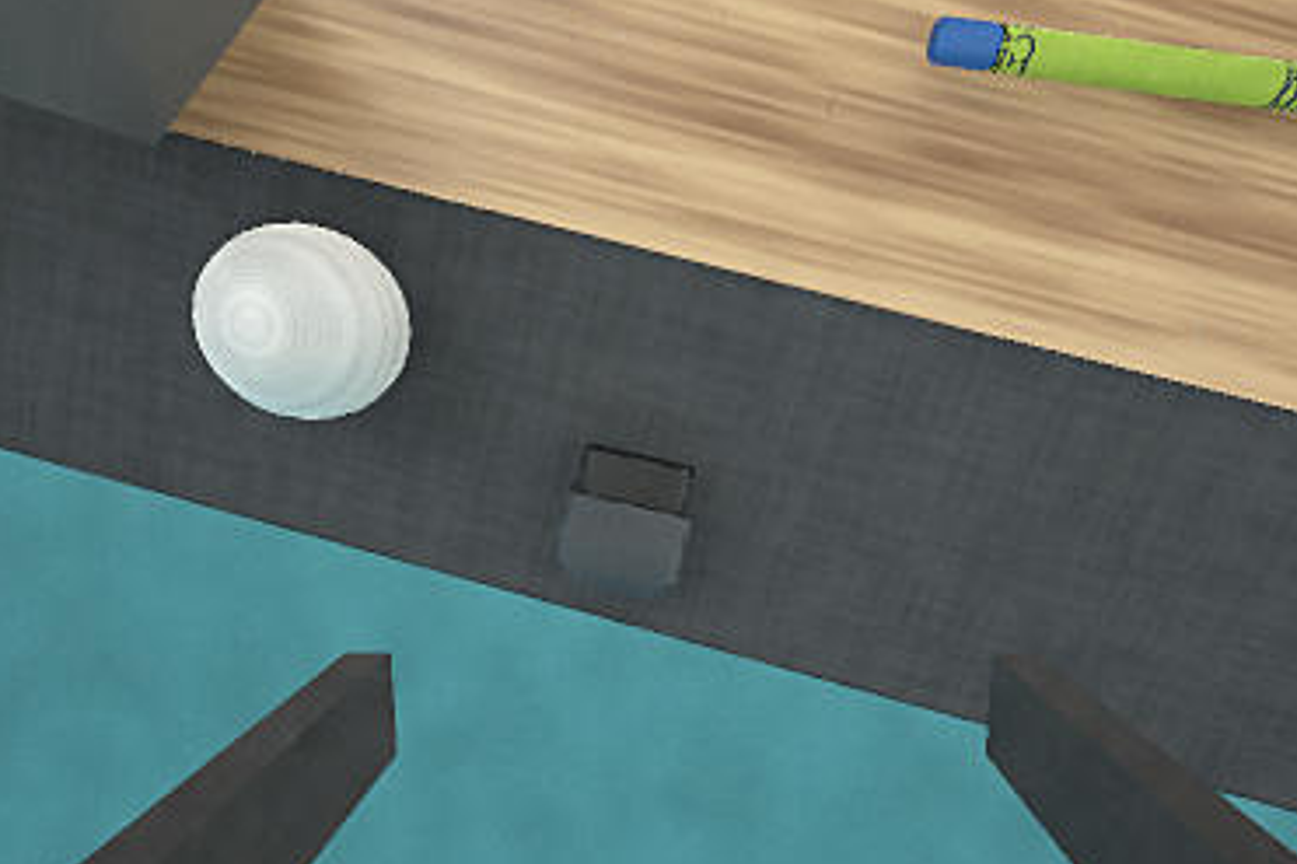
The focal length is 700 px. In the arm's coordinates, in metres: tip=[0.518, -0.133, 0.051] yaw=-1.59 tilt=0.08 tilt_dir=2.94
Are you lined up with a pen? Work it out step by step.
Pen: pixel (1232, 78)
Going straight down, the gripper lands at: (693, 562)
Gap right in the image ≈ 0.110 m
Gap up in the image ≈ 0.106 m
Image right, in the arm's axes = (cos(yaw), sin(yaw)) = (cos(-1.59), sin(-1.59)) = (-0.019, -1.000)
Image up, in the arm's axes = (-sin(yaw), cos(yaw)) = (1.000, -0.019)
Move = gap right · image right + gap up · image up = 0.110 · (-0.019, -1.000) + 0.106 · (1.000, -0.019) = (0.104, -0.112) m
Goal = tip + move = (0.518, -0.133) + (0.104, -0.112) = (0.622, -0.245) m
Distance to move = √(0.104² + (-0.112)²) = 0.153 m
Lined up (within 0.02 m)? 0.153 ≥ 0.02, so no
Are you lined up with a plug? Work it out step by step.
Plug: pixel (627, 522)
Going straight down, the gripper lands at: (693, 562)
Gap right in the image ≈ -0.014 m
Gap up in the image ≈ 0.015 m
Image right, in the arm's axes = (cos(yaw), sin(yaw)) = (cos(-1.59), sin(-1.59)) = (-0.019, -1.000)
Image up, in the arm's axes = (-sin(yaw), cos(yaw)) = (1.000, -0.019)
Move = gap right · image right + gap up · image up = -0.014 · (-0.019, -1.000) + 0.015 · (1.000, -0.019) = (0.015, 0.014) m
Goal = tip + move = (0.518, -0.133) + (0.015, 0.014) = (0.533, -0.119) m
Distance to move = √(0.015² + 0.014²) = 0.021 m
Lined up (within 0.02 m)? 0.021 ≥ 0.02, so no
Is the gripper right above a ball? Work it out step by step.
Ball: pixel (302, 320)
Going straight down, the gripper lands at: (693, 562)
Gap right in the image ≈ -0.071 m
Gap up in the image ≈ 0.061 m
Image right, in the arm's axes = (cos(yaw), sin(yaw)) = (cos(-1.59), sin(-1.59)) = (-0.019, -1.000)
Image up, in the arm's axes = (-sin(yaw), cos(yaw)) = (1.000, -0.019)
Move = gap right · image right + gap up · image up = -0.071 · (-0.019, -1.000) + 0.061 · (1.000, -0.019) = (0.062, 0.070) m
Goal = tip + move = (0.518, -0.133) + (0.062, 0.070) = (0.580, -0.063) m
Distance to move = √(0.062² + 0.070²) = 0.094 m
Lined up (within 0.02 m)? 0.094 ≥ 0.02, so no
